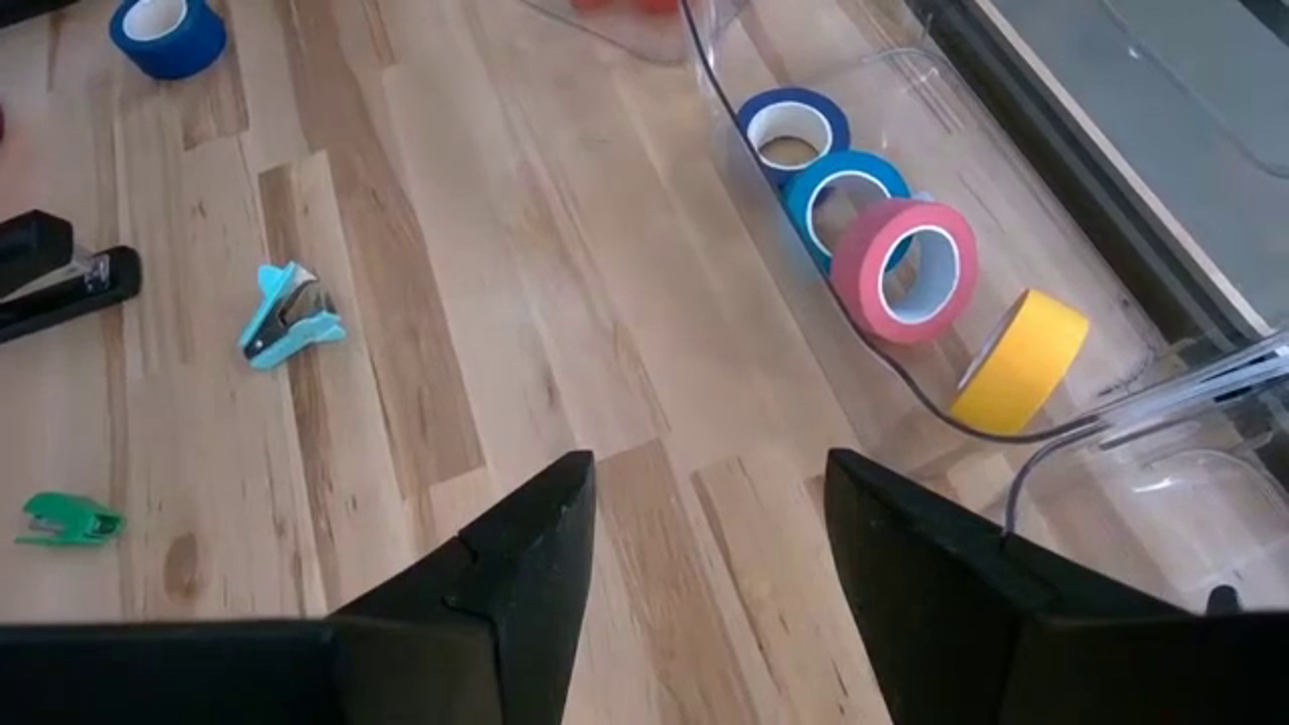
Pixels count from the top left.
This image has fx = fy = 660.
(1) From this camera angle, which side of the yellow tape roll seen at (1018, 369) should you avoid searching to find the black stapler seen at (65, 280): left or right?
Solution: Right.
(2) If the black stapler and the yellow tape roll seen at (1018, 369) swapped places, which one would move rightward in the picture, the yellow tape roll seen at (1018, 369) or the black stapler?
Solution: The black stapler.
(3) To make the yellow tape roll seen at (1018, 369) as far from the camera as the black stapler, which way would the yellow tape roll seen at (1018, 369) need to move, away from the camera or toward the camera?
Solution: Away from the camera.
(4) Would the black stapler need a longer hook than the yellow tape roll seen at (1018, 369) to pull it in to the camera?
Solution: Yes.
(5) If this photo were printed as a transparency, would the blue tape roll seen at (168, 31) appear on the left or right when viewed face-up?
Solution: Left.
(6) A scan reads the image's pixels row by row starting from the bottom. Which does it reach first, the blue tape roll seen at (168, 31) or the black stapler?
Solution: The black stapler.
